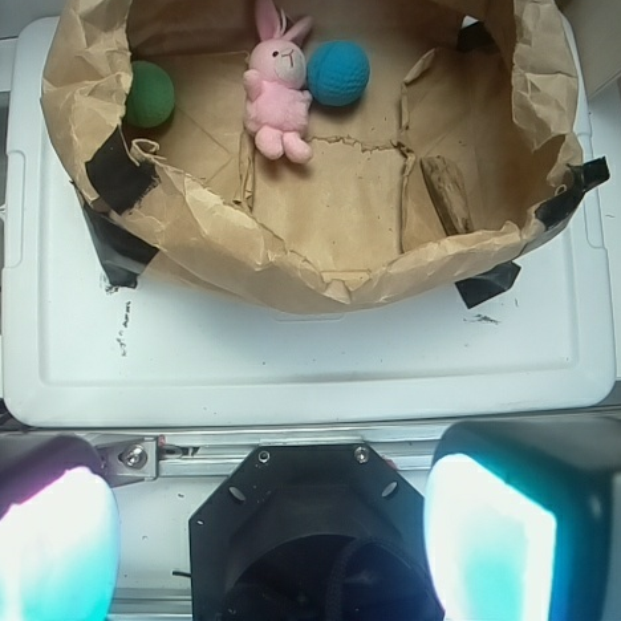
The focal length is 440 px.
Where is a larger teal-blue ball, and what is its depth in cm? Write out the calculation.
Position in the image: (339, 73)
Opposite edges: (307, 74), (369, 74)
Size in pixels = 369 − 307 = 62 px
Real size ≈ 4.0 cm
Depth = focal length × real size ÷ size in pixels = 440 × 4.0 ÷ 62 = 28.4 cm
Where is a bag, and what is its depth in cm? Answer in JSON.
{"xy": [289, 283], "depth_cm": 18.1}
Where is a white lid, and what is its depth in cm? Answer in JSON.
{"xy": [316, 369], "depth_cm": 28.9}
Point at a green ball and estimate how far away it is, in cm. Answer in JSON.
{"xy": [150, 93], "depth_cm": 27.8}
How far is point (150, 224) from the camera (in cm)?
18.6
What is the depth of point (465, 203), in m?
0.288
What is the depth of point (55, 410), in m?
0.291
